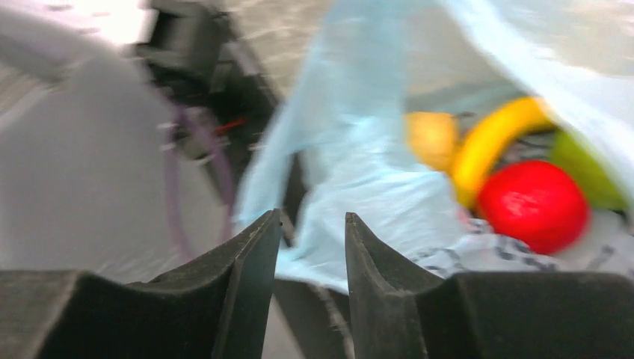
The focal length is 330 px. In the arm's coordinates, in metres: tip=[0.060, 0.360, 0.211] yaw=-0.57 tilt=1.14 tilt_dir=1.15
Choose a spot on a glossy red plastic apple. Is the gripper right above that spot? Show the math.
Glossy red plastic apple: pixel (532, 203)
Where the gripper would land: (379, 241)
Offset right in the image ≈ 0.133 m
Offset up in the image ≈ 0.026 m
Image right, in the arm's axes = (cos(yaw), sin(yaw)) = (cos(-0.57), sin(-0.57)) = (0.842, -0.540)
Image up, in the arm's axes = (-sin(yaw), cos(yaw)) = (0.540, 0.842)
Move = offset right × image right + offset up × image up = 0.133 × (0.842, -0.540) + 0.026 × (0.540, 0.842) = (0.126, -0.050) m
Target = tip + move = (0.060, 0.360) + (0.126, -0.050) = (0.186, 0.310) m
Distance to move = √(0.126² + (-0.050)²) = 0.136 m
Lined up (within 0.02 m)? 0.136 ≥ 0.02, so no
